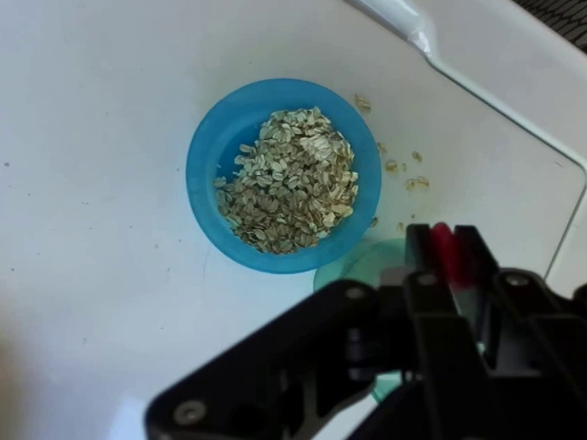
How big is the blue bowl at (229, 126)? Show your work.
Physical span ≈ 12.4 cm
Edge pixels: (260, 81), (307, 269)
Span in the image = √((307 − 260)² + (269 − 81)²) = 194 px
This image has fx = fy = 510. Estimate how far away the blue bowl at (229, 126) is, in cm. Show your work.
Depth = focal length × physical span / span in the image = 510 × 12.4 / 194 = 32.6 cm
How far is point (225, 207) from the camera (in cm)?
33.1
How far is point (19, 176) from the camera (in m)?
0.309
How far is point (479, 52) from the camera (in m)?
0.399
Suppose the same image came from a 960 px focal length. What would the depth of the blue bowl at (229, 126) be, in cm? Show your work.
Depth = focal length × physical span / span in the image = 960 × 12.4 / 194 = 61.4 cm
